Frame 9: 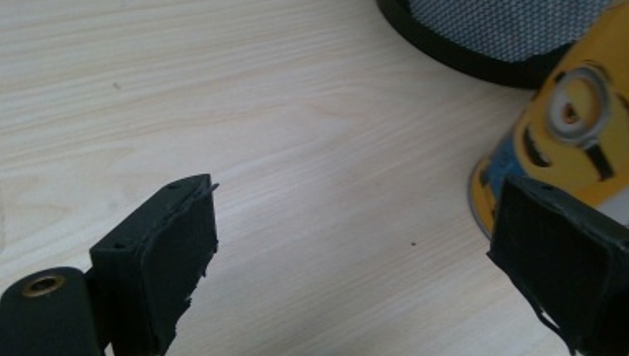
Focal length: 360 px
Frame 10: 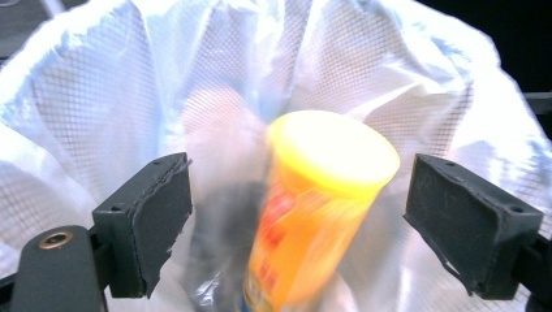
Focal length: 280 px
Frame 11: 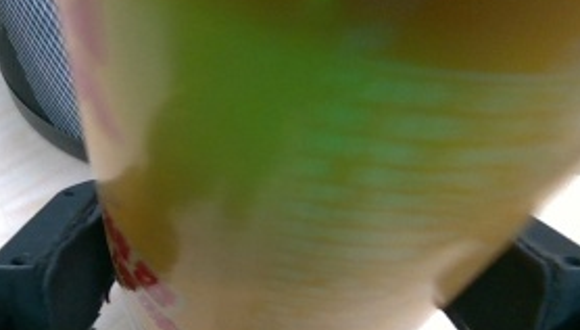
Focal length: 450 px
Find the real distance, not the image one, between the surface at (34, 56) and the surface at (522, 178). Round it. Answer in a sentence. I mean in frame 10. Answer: The 3D distance between the surface at (34, 56) and the surface at (522, 178) comes to 0.22m.
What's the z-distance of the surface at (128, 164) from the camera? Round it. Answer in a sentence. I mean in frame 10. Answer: The surface at (128, 164) has a depth from the camera of 0.17m.
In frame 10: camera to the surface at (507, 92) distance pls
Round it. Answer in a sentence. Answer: Looking through the camera, the surface at (507, 92) is about 0.15m away.
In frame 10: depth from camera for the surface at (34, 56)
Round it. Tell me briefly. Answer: The depth of the surface at (34, 56) is 0.11m.
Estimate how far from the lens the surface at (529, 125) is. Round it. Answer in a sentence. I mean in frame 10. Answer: Looking through the camera, the surface at (529, 125) is about 0.14m away.
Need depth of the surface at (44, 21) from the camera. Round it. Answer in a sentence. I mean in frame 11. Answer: The distance between the lens and the surface at (44, 21) is 0.15m.
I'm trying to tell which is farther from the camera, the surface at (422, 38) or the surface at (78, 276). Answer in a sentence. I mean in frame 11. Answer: Seen from the camera, of the surface at (422, 38) and the surface at (78, 276) the further one is the surface at (78, 276).
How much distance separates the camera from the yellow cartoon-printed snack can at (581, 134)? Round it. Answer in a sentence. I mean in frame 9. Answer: The z-distance from the camera to the yellow cartoon-printed snack can at (581, 134) is 0.11m.
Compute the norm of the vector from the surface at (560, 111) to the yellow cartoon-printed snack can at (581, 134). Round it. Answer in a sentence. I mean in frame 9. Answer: Taking depth into account, the surface at (560, 111) and the yellow cartoon-printed snack can at (581, 134) are 0.01m apart.
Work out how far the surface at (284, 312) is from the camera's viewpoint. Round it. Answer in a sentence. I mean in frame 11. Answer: As far as I can tell, the surface at (284, 312) is 0.06m from the camera.
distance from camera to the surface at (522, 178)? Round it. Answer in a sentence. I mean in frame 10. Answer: The photo places the surface at (522, 178) at a depth of 0.13m.
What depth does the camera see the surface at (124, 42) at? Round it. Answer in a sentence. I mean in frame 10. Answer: The photo places the surface at (124, 42) at a depth of 0.14m.
